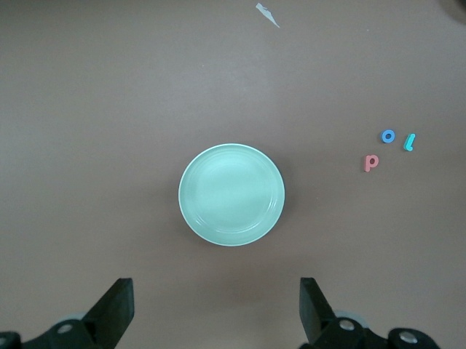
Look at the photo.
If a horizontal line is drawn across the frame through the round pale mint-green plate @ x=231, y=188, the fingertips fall below it.
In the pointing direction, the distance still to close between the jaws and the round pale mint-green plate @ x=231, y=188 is 15 in.
